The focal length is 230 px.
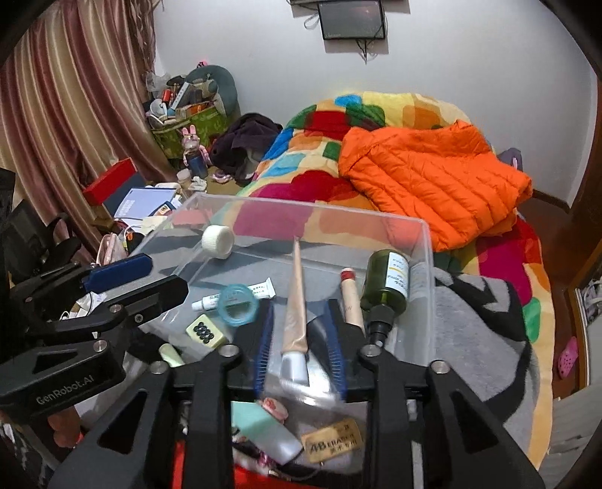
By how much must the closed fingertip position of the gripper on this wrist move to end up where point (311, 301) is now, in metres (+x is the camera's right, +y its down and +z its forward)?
(0.015, 0.014, 0.096)

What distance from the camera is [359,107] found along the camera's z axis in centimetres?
68.9

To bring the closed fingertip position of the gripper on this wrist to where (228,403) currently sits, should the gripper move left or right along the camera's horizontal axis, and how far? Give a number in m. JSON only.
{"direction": "left", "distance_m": 0.022}

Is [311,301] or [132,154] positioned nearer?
[311,301]

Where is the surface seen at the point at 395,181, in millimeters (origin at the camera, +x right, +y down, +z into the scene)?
(210, -143, 445)

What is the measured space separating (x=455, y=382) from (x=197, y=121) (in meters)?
1.81

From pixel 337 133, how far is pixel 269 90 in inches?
46.81

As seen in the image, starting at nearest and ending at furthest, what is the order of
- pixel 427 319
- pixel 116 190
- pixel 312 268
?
pixel 427 319 → pixel 312 268 → pixel 116 190

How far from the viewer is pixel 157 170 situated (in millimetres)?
1563

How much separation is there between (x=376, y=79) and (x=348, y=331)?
1682 millimetres

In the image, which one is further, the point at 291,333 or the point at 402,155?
the point at 402,155

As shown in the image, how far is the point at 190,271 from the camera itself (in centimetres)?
26.5

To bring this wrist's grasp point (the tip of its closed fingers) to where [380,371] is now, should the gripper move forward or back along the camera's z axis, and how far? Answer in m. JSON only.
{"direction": "back", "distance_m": 0.065}

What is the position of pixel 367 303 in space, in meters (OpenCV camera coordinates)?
(0.062, 0.046, 0.189)

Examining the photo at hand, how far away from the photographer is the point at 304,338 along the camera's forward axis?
0.17 m

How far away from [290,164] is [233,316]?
0.52 m

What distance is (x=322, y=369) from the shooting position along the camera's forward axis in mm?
166

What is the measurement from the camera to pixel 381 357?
0.07 meters

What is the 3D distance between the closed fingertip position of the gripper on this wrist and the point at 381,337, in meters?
0.08

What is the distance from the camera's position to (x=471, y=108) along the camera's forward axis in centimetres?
102.1

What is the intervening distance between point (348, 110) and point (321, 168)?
31.1 cm

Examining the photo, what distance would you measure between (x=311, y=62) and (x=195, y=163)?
1073 mm

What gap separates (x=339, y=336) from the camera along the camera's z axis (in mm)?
87

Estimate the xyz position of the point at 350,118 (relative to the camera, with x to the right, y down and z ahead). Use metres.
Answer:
(0.184, -0.445, 0.683)

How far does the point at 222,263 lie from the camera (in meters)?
0.28

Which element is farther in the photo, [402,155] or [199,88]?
[199,88]

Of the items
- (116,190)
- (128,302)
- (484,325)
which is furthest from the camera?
(116,190)
